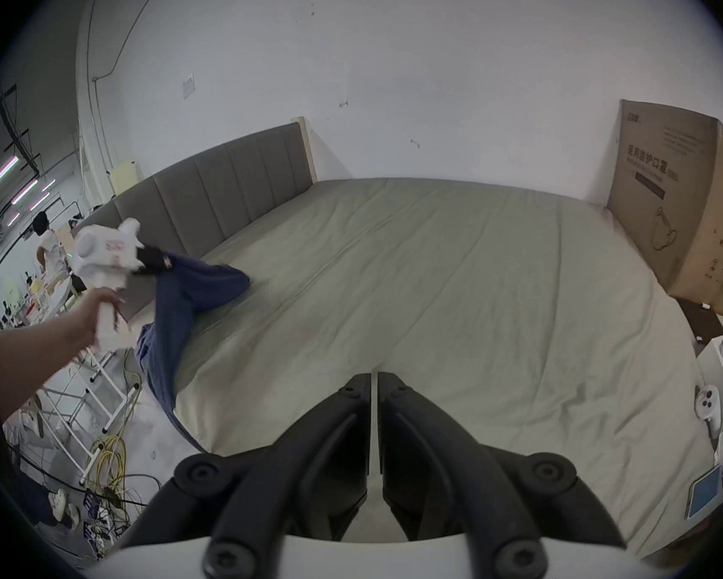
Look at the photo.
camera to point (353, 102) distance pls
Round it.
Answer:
Around 91 cm.
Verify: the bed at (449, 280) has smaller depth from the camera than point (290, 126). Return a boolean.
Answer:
True
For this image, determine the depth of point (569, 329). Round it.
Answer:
Around 31 cm.
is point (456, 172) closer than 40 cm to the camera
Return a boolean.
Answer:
False
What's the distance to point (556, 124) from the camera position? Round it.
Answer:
Around 58 cm.
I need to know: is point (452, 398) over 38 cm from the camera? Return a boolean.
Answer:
False
